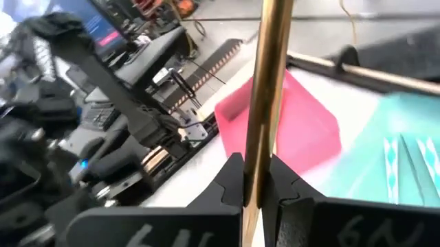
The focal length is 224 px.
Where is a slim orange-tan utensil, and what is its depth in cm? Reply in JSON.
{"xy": [271, 83], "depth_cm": 6.8}
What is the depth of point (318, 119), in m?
0.427
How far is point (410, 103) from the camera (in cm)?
29.1
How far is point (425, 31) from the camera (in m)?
0.732
